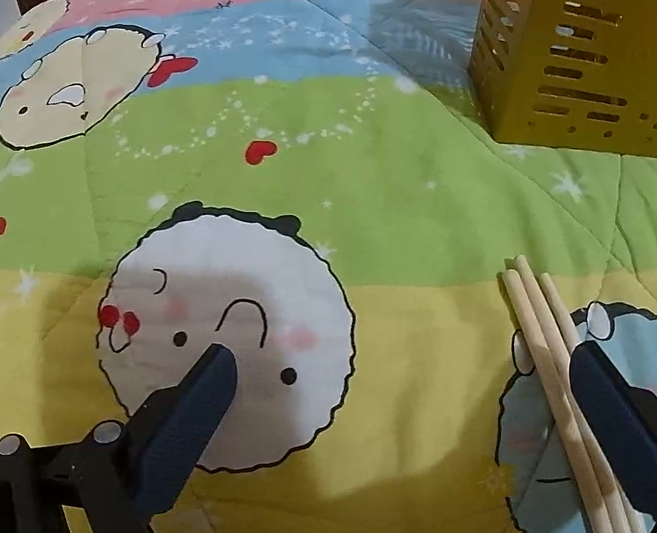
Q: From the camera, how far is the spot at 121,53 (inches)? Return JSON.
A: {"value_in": 9}
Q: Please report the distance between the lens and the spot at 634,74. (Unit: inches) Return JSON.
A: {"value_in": 5}
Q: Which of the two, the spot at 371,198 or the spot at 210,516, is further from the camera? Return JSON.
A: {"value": "spot at 371,198"}
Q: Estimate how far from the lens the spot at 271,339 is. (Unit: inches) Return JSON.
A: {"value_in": 5}
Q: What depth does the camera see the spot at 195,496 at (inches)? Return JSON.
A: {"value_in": 4}
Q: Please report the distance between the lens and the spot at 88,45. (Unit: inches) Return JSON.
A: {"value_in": 10}
